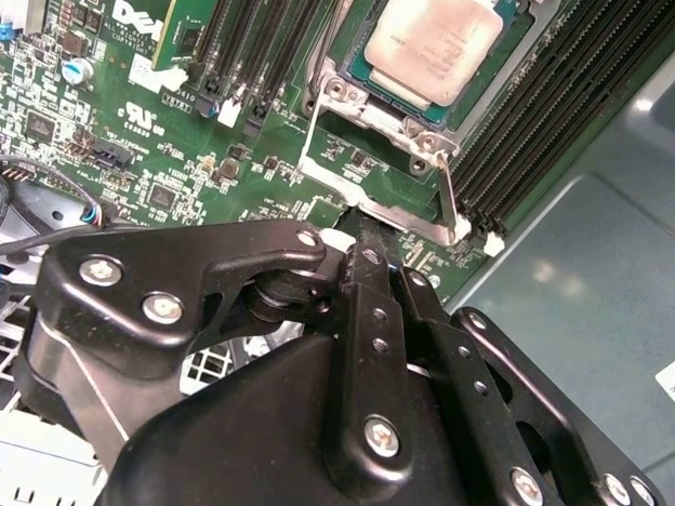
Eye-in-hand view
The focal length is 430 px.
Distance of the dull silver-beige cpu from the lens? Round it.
roughly 16cm

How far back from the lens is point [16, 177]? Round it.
roughly 20cm

